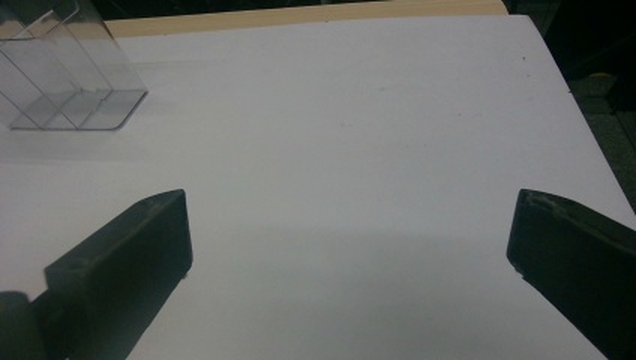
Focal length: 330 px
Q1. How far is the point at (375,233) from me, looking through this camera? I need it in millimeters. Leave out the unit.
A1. 188

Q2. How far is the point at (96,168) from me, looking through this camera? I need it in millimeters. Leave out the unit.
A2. 259

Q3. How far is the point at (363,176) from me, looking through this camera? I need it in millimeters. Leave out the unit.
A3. 215

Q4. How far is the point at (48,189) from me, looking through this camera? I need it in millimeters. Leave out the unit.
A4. 251

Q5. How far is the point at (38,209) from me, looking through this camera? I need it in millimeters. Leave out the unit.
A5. 239

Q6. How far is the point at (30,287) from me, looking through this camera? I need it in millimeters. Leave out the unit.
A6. 198

